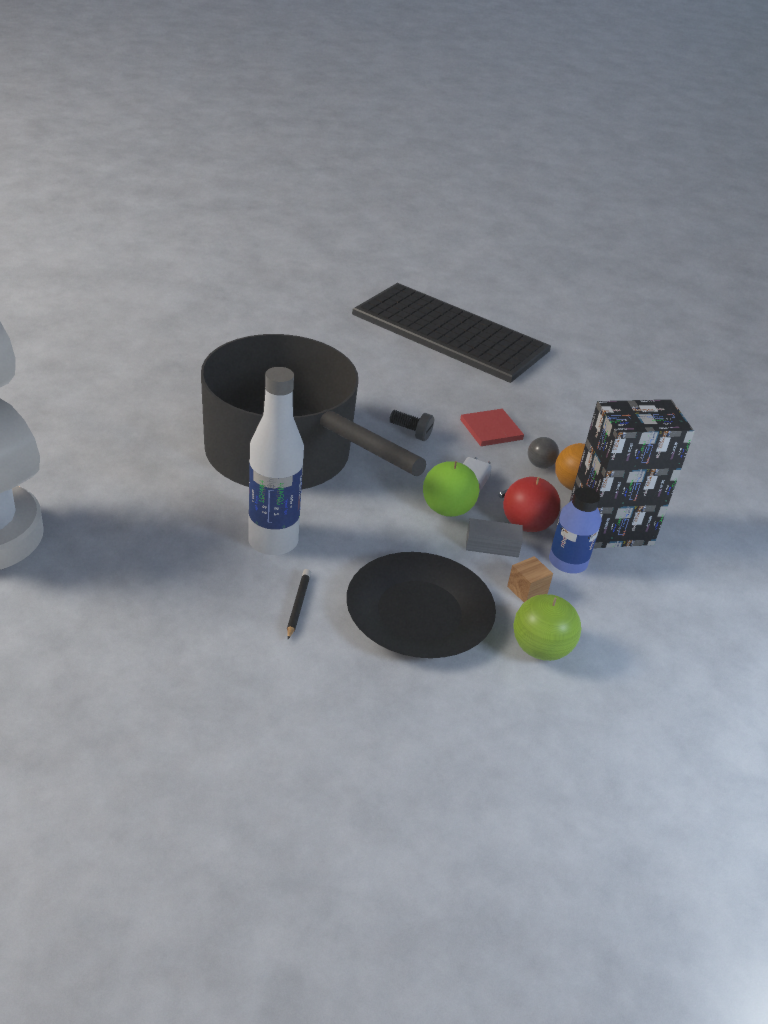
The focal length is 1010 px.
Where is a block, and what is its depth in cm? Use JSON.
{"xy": [529, 579], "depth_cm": 115.7}
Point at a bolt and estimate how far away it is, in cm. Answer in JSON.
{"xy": [414, 423], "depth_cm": 139.6}
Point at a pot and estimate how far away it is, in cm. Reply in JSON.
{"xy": [311, 395], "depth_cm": 141.4}
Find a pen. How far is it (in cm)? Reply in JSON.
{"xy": [298, 602], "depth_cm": 112.6}
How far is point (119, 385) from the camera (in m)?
1.439
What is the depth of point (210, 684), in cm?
103.6
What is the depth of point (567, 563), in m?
1.215
